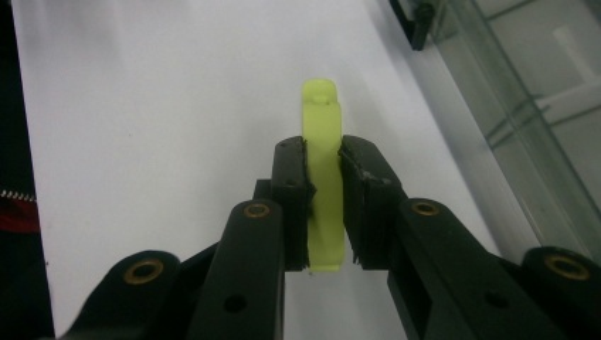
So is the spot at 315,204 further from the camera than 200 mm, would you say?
no
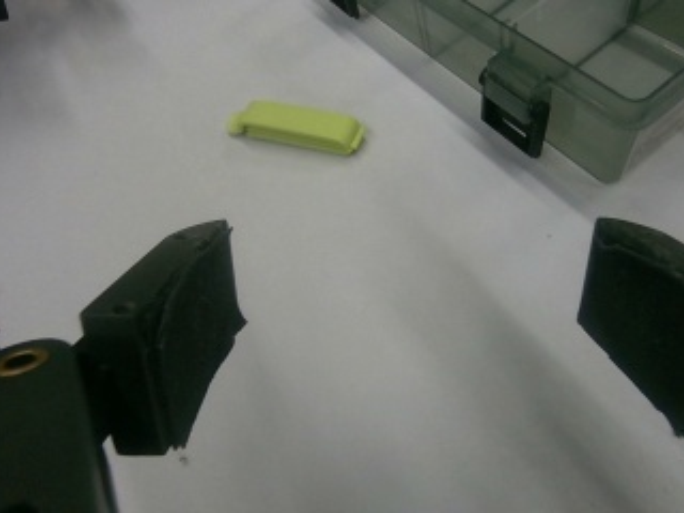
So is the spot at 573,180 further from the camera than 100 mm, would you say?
yes
